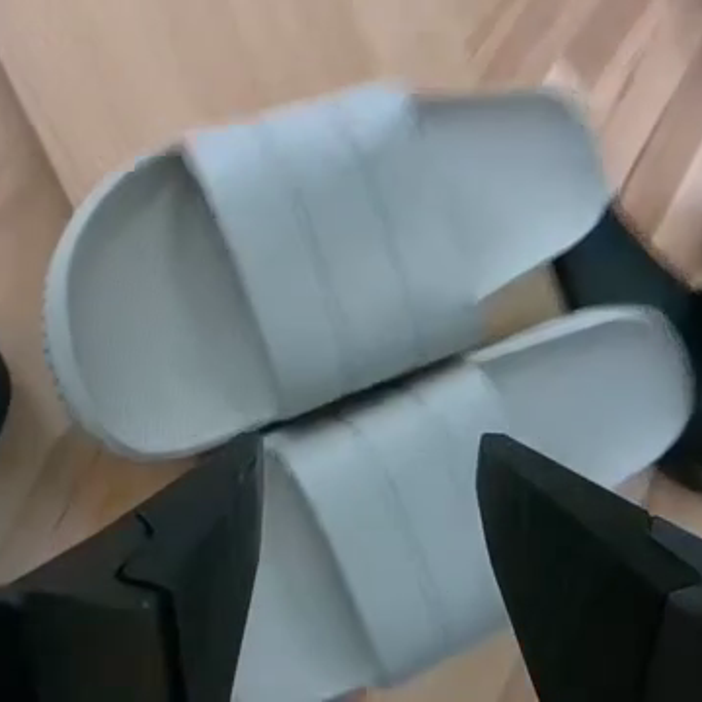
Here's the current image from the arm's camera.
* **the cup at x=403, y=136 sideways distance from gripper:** Cup not visible.
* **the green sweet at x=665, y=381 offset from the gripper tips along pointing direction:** Can't see any green sweet.
